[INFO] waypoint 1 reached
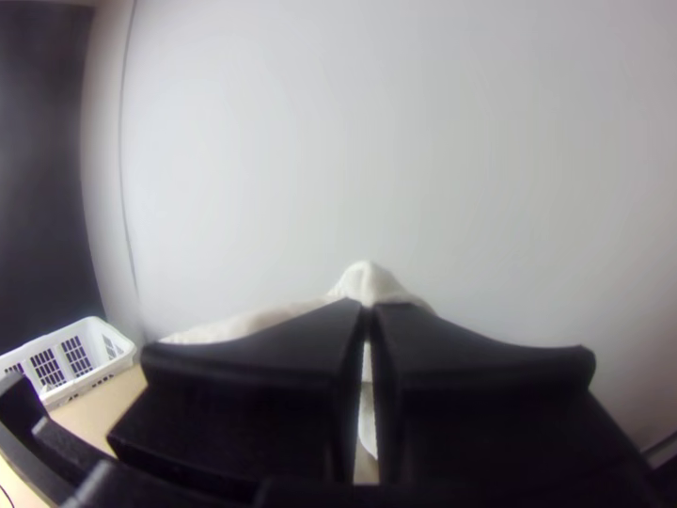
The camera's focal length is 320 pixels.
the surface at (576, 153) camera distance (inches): 13.3
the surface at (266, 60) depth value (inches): 20.9
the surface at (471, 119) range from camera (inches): 15.6
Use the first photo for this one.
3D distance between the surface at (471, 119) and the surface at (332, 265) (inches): 13.1
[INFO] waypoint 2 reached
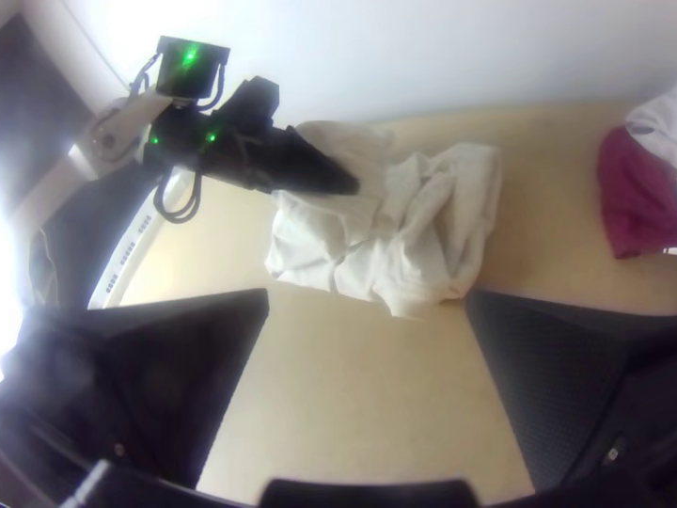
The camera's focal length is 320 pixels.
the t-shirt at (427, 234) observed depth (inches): 12.8
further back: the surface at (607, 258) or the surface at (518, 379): surface at (607, 258)
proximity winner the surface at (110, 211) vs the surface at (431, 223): surface at (431, 223)
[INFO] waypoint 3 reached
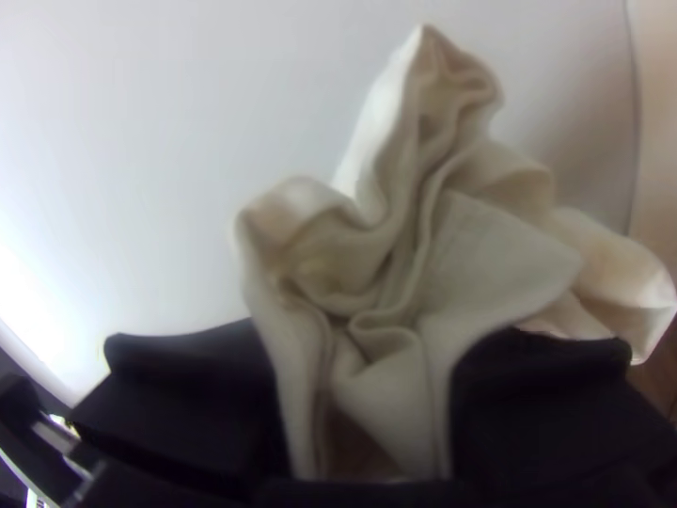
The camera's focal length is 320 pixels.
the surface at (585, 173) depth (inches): 14.6
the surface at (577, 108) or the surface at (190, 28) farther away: surface at (577, 108)
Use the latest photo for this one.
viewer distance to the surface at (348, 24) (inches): 10.2
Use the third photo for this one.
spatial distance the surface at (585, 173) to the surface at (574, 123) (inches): 3.7
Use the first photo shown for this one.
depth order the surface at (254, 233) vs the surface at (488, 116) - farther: surface at (254, 233)
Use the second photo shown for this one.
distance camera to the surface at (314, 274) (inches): 15.7
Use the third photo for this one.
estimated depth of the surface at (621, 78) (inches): 10.6
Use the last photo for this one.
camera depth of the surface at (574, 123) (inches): 12.7
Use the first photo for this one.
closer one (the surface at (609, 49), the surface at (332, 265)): surface at (609, 49)
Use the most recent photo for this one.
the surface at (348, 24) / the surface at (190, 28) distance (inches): 6.6
